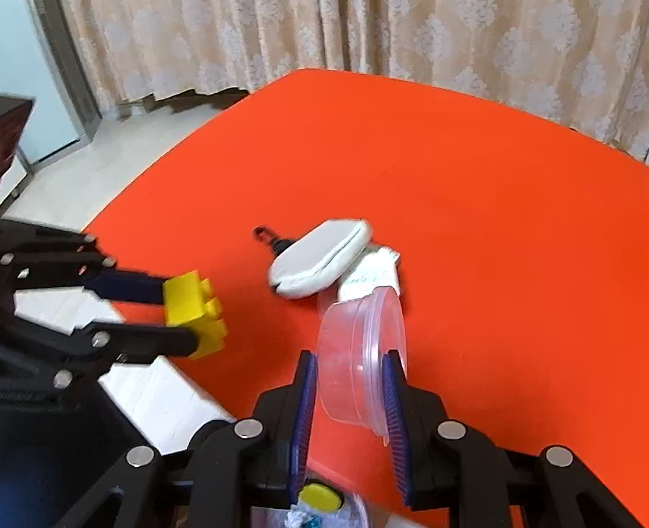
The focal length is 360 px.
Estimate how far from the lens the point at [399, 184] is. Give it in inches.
Close to 14.2 inches.
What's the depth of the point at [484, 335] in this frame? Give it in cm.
24.3 centimetres from the camera.
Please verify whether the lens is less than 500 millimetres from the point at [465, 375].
yes
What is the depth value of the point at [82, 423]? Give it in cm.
About 26.2 centimetres.
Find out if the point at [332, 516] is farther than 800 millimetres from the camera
no
